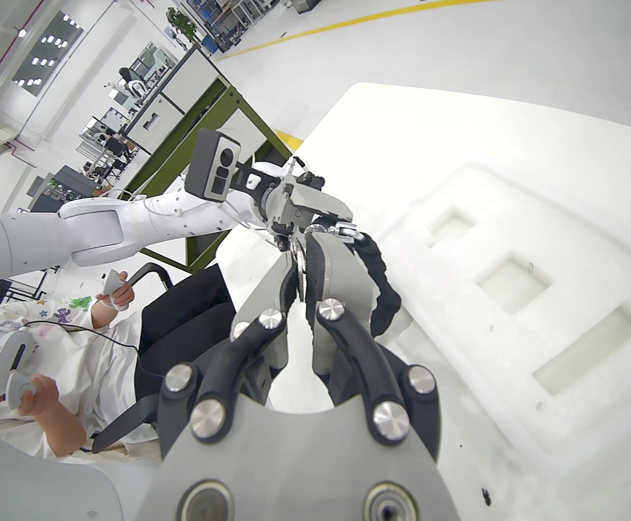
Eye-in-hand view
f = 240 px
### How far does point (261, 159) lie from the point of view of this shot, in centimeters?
About 124.0 cm

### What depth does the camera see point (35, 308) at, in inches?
About 24.2 in

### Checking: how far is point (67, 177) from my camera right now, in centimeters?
About 359.9 cm

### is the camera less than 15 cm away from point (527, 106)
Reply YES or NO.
NO

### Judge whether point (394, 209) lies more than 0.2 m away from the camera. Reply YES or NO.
YES

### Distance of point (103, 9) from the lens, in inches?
About 154.3 in

